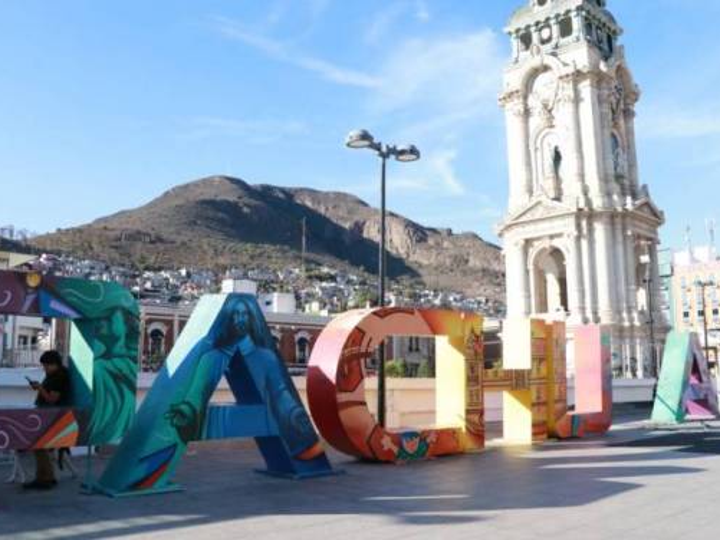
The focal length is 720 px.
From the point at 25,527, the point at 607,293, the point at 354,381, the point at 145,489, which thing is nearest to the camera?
the point at 25,527

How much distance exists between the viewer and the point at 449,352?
14.7 meters

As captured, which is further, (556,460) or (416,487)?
(556,460)

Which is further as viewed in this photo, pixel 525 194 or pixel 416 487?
pixel 525 194

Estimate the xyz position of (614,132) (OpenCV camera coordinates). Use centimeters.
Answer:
(1734, -935, 4916)

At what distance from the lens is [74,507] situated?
8.67m

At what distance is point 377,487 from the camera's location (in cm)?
1039

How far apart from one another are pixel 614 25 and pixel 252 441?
47819 mm

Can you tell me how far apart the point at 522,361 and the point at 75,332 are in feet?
32.8

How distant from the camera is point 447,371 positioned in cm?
1470

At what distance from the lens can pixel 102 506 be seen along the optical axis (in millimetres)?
8776

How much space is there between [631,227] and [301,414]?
4056cm

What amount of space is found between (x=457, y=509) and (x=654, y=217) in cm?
4478

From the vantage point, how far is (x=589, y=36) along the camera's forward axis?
164 feet

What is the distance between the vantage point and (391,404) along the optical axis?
57.7 ft

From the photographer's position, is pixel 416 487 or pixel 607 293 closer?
pixel 416 487

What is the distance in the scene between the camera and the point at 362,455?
12.5 meters

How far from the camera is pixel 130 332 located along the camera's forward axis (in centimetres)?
1077

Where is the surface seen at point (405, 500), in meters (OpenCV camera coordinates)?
(0.60, 3.04, 9.45)

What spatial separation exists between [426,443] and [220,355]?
4.80 metres

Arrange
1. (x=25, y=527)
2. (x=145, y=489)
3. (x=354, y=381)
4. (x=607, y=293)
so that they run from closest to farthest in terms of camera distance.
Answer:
1. (x=25, y=527)
2. (x=145, y=489)
3. (x=354, y=381)
4. (x=607, y=293)

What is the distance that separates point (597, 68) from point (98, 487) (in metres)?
45.6

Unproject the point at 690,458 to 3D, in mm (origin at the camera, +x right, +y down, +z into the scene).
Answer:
(6161, 3525, 13463)
